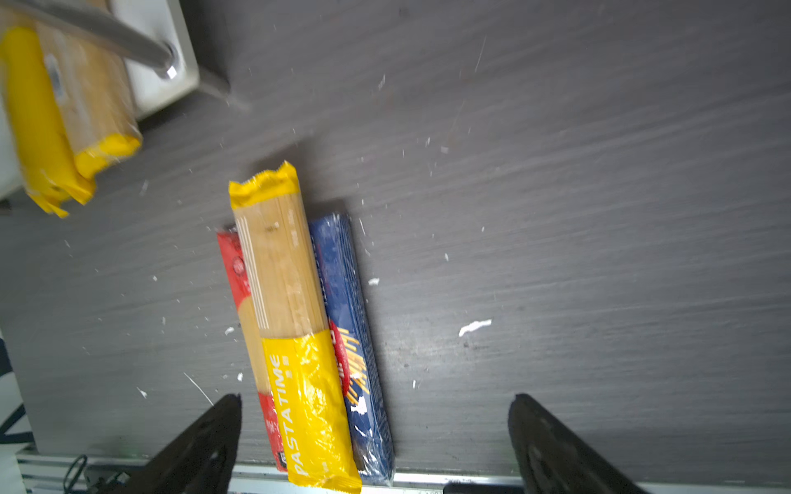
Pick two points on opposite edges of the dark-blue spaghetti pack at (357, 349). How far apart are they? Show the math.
Actual span ≈ 3.9 cm
Edge pixels: (336, 354), (372, 347)
Span in pixels = sqrt((372 - 336)^2 + (354 - 347)^2) = 37 px
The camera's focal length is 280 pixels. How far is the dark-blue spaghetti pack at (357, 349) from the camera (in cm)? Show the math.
Depth = focal length * actual span / span in pixels = 280 * 3.9 / 37 = 29.5 cm
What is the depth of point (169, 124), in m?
0.360
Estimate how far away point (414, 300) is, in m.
0.300
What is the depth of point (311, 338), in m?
0.274
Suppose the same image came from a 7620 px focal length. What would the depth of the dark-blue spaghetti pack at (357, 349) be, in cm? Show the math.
Depth = focal length * actual span / span in pixels = 7620 * 3.9 / 37 = 803.2 cm
